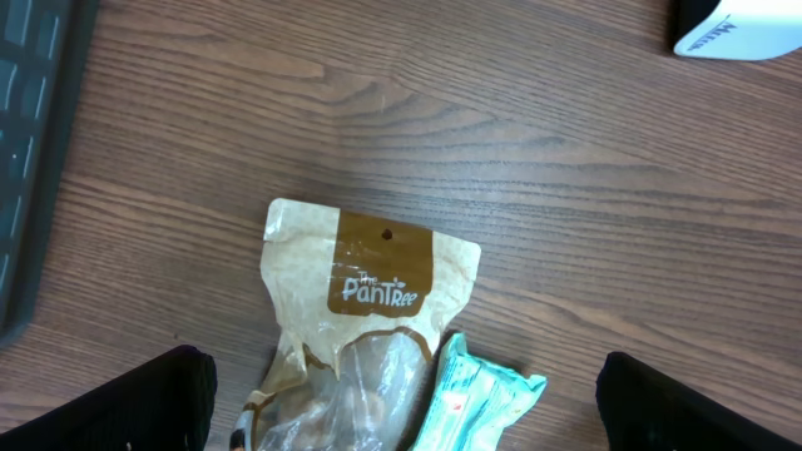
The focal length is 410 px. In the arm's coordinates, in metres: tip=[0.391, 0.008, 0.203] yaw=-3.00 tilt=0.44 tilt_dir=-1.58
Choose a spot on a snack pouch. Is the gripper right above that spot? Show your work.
Snack pouch: at (369, 276)
Where the gripper would land: (381, 276)
Error right in the image ~ -0.008 m
Error up in the image ~ 0.000 m
Image right, in the arm's axes = (cos(yaw), sin(yaw)) = (cos(-3.00), sin(-3.00)) = (-0.990, -0.141)
Image up, in the arm's axes = (-sin(yaw), cos(yaw)) = (0.141, -0.990)
Move = error right * image right + error up * image up = -0.008 * (-0.990, -0.141) + 0.000 * (0.141, -0.990) = (0.008, 0.001) m
New position = tip + move = (0.391, 0.008) + (0.008, 0.001) = (0.399, 0.009) m
Length of the move = sqrt(0.008**2 + 0.001**2) = 0.008 m
Lined up (within 0.02 m)? 0.008 < 0.02, so yes
